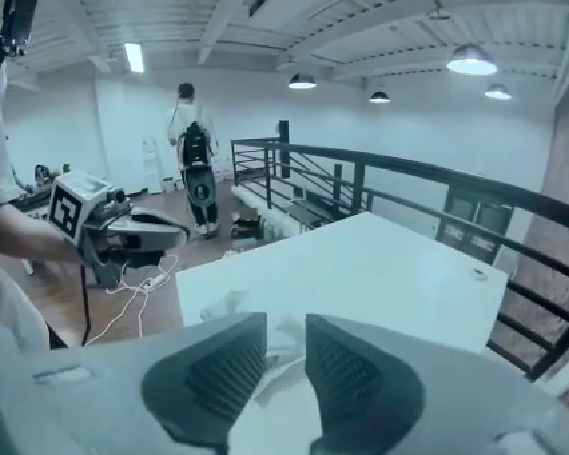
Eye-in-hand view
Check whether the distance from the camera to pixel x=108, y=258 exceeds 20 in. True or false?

False.

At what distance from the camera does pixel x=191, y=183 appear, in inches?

About 88.4 in.

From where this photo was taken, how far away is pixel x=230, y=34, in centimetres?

About 274.8 cm.

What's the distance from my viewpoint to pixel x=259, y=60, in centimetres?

About 398.2 cm.

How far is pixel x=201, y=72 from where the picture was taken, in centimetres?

About 358.6 cm.

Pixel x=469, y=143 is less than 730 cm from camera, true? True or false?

True.

